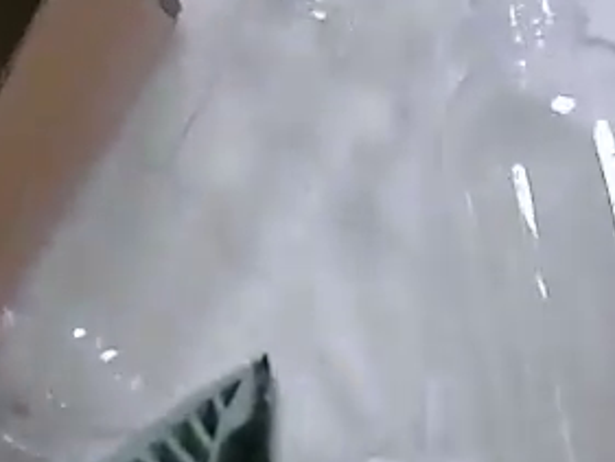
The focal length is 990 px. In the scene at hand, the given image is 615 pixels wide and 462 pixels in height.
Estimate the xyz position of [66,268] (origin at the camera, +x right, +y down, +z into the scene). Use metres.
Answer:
(-0.045, 0.007, 0.187)

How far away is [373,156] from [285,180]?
17 millimetres

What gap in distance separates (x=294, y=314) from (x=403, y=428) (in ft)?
0.096

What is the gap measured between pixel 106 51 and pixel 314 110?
0.039 metres

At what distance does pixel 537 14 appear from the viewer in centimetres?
18.2

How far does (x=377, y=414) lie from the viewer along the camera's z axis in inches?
7.22

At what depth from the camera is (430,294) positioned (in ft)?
0.601

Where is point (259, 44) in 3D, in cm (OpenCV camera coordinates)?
(-0.9, -3.5, 18.5)

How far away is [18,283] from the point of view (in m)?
0.187

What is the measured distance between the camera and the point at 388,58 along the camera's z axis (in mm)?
183

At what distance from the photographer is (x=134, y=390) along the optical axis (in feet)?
0.611

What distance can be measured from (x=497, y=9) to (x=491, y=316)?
0.057 metres

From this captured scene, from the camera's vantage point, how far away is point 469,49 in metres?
0.183

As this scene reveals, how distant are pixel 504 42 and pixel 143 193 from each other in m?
0.073

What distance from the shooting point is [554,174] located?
18.2 cm

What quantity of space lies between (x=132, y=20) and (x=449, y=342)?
8.2cm

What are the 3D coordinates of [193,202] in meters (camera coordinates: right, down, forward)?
(-0.021, -0.005, 0.185)

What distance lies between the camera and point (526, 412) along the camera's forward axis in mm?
182
